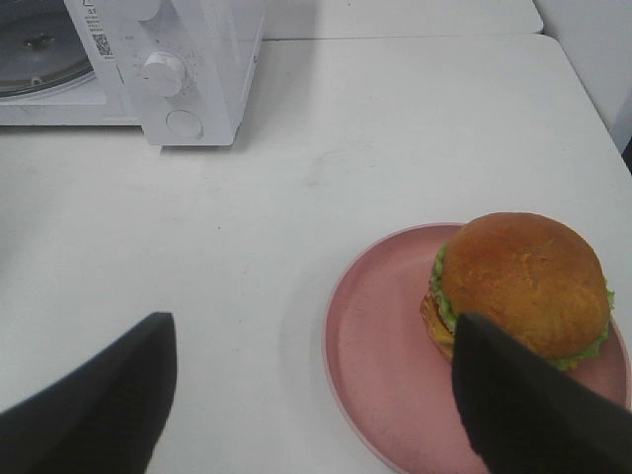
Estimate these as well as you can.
What's the depth of point (352, 272) in this frame? In inches, please. Round it. Digits only. -> 16
What distance is point (147, 52) from the camera at? In inches, please. Round it. Digits only. -> 18
Tell me how far into the scene point (365, 298) sits, measured from the camera. In inches, please. Round it. Digits only. -> 16
camera to point (305, 112) distance pls
In inches, please. Round it. Digits only. -> 23
Can you tell how far point (90, 350) is from the camera? In inches, please. Round it. Digits only. -> 15
In this photo, does point (193, 328) lie less than 8.1 in from the point the shot was taken from? -> no
Say the depth of point (169, 209). In inches, please. Round it. Digits only. -> 19
If you measured straight from point (169, 209) to point (147, 52) with a ruler, what would you get? In inches, please. Round it. Digits only. -> 6
